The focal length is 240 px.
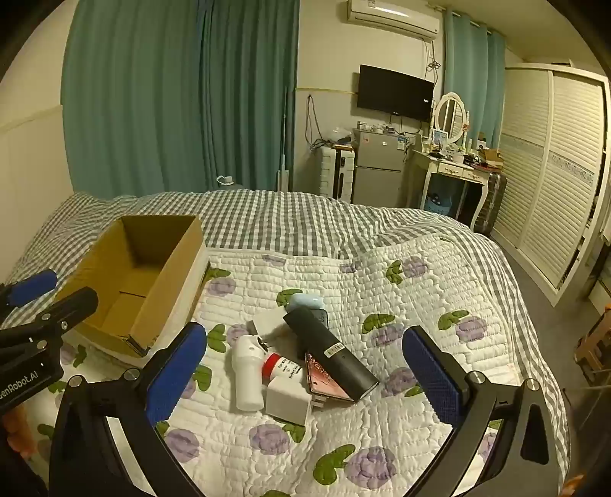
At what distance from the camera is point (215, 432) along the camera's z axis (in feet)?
0.66

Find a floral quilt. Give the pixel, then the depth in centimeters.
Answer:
(382, 439), 16.1 centimeters

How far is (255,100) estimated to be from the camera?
1.80 meters

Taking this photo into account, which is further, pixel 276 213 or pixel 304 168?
pixel 304 168

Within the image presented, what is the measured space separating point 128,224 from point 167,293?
0.710ft

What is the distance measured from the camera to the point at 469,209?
1996 mm

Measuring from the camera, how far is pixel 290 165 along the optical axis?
85.39 inches

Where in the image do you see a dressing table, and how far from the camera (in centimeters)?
[455,169], 162.4 centimeters

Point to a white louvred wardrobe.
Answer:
(550, 172)

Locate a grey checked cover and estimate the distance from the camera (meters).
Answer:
(287, 222), 0.511 meters

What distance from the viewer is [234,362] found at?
266 millimetres

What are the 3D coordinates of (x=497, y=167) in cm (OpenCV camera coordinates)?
(182.4, -85.0, 156.0)

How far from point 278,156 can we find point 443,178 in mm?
1664

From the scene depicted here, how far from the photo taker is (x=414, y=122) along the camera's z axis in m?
1.81

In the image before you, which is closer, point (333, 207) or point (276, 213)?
point (276, 213)

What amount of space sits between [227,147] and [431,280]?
7.470 feet

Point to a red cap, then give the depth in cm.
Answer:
[270,367], 26.5 cm

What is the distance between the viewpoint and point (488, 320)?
233mm

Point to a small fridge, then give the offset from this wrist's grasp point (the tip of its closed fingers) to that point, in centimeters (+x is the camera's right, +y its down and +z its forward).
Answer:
(378,172), offset (60.2, -72.9, 166.3)

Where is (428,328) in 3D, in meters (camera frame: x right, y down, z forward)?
(0.162, 0.094, 0.270)

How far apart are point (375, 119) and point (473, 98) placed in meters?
1.15

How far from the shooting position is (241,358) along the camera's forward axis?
0.866 ft

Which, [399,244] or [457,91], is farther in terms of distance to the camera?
[457,91]
